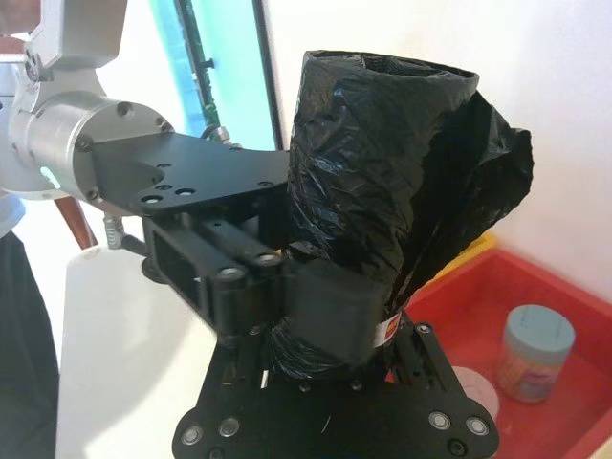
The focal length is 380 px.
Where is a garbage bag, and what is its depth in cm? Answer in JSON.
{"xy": [406, 164], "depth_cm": 7.9}
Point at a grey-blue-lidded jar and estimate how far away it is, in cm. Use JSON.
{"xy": [538, 335], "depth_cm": 30.3}
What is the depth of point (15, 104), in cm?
19.7
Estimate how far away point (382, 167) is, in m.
0.079
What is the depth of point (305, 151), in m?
0.086
